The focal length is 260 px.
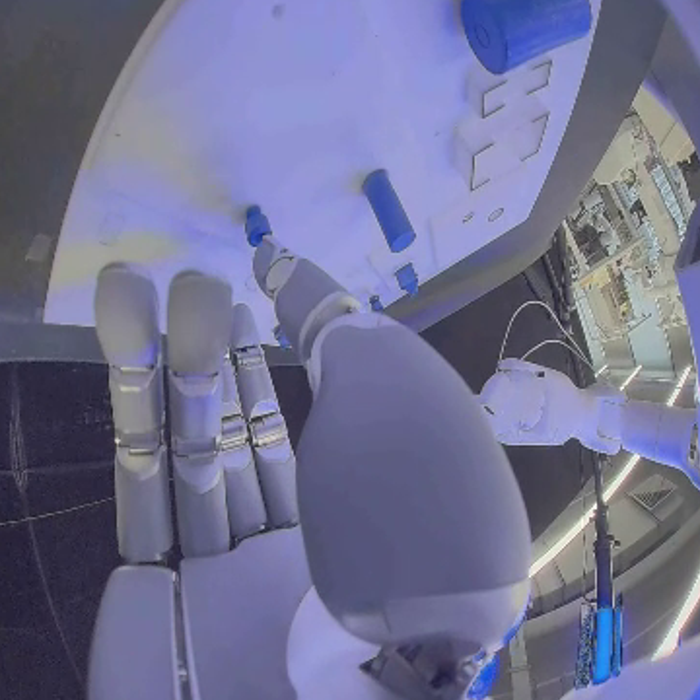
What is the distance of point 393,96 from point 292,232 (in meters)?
0.097

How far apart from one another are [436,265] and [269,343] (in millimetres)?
236

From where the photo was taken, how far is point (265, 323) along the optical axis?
0.270m

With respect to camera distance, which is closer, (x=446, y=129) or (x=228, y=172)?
(x=228, y=172)

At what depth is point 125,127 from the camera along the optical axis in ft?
0.212

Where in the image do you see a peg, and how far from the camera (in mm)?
[387, 209], 139 mm

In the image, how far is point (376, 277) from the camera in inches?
11.57

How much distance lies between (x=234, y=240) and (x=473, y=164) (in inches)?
6.50

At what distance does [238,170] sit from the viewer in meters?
0.114

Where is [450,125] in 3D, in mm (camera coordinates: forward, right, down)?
(143, 68, -116)

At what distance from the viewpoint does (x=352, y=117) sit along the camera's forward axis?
0.117 meters

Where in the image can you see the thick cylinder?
[525, 14]

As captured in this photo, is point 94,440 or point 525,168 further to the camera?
point 94,440

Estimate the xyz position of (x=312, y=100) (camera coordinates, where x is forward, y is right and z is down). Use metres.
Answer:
(0.100, -0.014, -0.093)

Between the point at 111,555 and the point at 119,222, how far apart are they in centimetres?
69.7

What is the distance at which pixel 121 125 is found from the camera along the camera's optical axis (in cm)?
6.3

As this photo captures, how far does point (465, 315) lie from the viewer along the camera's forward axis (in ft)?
2.504

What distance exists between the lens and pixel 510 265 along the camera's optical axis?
555mm

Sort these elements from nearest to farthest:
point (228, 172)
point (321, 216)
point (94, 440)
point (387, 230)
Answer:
1. point (228, 172)
2. point (387, 230)
3. point (321, 216)
4. point (94, 440)
